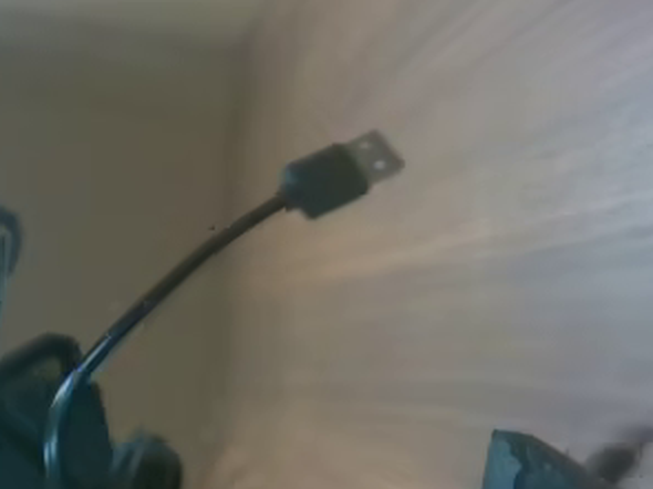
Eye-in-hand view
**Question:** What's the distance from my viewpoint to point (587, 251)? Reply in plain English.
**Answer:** Its depth is about 32 cm.

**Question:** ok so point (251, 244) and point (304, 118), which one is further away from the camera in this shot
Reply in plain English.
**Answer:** I think point (251, 244).

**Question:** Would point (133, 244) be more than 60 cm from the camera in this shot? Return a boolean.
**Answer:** true

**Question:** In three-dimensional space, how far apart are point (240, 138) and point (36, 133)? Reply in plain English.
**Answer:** My estimate is 29 cm.

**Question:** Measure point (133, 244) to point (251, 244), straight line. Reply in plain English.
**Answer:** They're about 21 cm apart.

